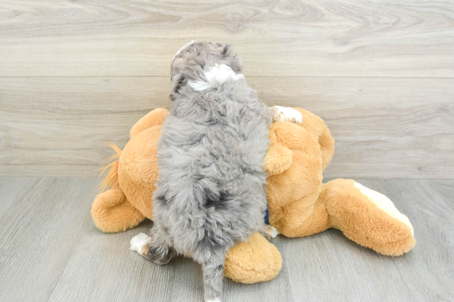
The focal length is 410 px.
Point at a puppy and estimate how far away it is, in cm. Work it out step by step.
Pixel: (210, 163)
Opposite edges: (204, 298), (223, 45)
Apparent size = sqrt((223 - 204)**2 + (298 - 45)**2) = 254 px
Real size ~ 32.3 cm
Depth = focal length * real size / apparent size = 410 * 32.3 / 254 = 52.1 cm
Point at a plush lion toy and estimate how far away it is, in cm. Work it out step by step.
Pixel: (283, 196)
Opposite edges: (107, 177), (406, 217)
Apparent size = sqrt((406 - 107)**2 + (217 - 177)**2) = 302 px
Real size ~ 43.1 cm
Depth = focal length * real size / apparent size = 410 * 43.1 / 302 = 58.5 cm
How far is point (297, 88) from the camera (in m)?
0.69
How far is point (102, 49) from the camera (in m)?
0.67
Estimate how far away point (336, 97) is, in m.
0.69
